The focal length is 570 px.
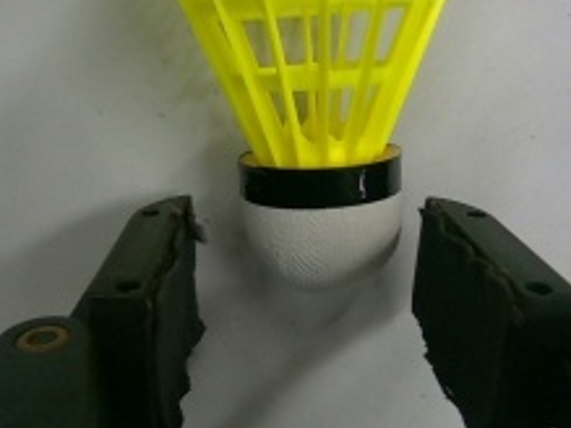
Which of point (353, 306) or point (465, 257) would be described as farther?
point (353, 306)

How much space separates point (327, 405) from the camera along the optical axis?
0.112m

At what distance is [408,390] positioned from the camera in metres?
0.115

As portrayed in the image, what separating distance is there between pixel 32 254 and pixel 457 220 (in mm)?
73

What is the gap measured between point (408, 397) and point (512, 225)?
0.041 meters

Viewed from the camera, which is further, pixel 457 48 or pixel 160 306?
pixel 457 48

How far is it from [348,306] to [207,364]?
30 mm

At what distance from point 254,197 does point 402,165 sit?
0.138ft

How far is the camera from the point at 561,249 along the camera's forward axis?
121 mm

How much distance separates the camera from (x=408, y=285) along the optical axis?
11.4 cm

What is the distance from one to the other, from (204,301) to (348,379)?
0.107ft

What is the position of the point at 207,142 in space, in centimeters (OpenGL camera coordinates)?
(-1.5, 1.3, -10.6)

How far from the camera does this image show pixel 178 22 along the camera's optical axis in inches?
4.09

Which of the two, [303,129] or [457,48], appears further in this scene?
[457,48]

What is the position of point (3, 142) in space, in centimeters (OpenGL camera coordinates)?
(-5.0, 1.3, -9.8)

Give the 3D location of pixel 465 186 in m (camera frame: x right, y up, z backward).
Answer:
(0.036, 0.005, -0.116)

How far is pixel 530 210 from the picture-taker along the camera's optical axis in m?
0.119

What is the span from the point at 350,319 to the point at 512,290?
0.153ft

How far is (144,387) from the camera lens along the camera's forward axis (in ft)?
0.218

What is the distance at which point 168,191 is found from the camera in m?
0.104

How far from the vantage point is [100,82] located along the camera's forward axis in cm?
10.1
